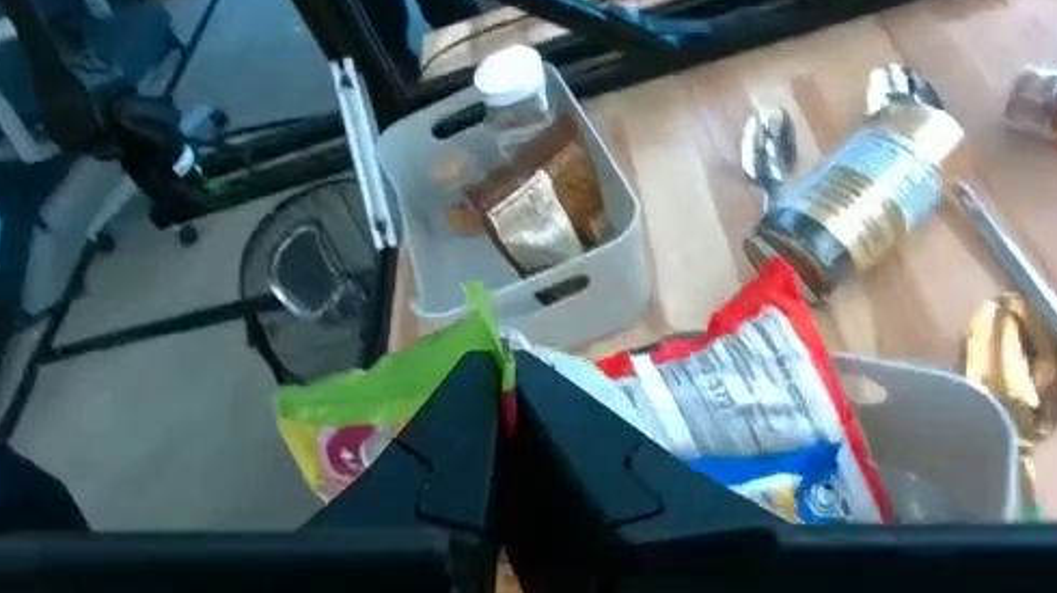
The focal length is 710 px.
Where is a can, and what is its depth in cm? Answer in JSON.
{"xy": [859, 199], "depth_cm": 35.5}
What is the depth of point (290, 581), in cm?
3.6
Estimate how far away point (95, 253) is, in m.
2.43
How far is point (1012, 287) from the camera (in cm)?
35.0
